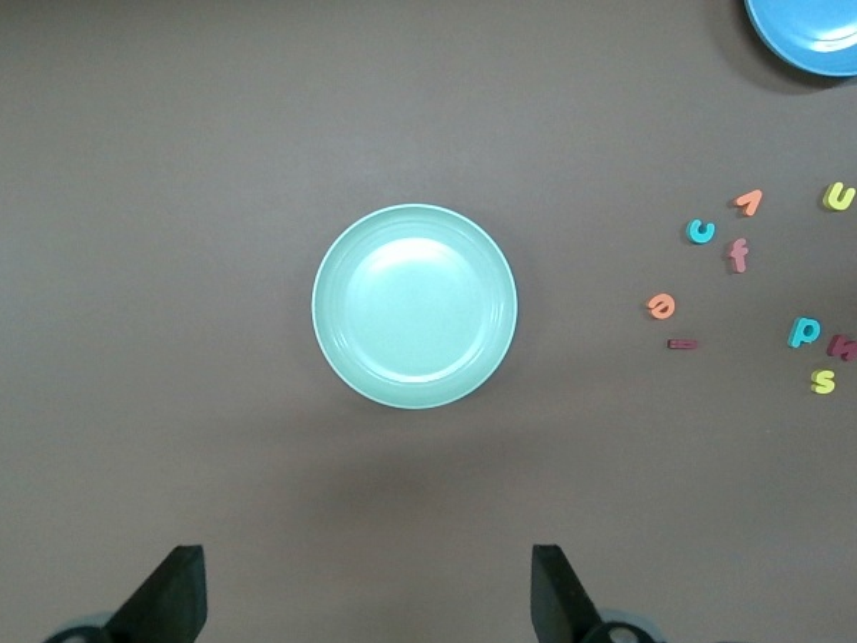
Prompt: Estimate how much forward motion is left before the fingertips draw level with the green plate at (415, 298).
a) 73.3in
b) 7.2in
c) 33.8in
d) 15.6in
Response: d

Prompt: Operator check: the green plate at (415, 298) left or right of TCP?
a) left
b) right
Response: b

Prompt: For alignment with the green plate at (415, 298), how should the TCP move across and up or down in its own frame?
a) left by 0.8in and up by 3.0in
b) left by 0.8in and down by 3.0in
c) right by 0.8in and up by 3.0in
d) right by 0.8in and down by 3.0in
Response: c

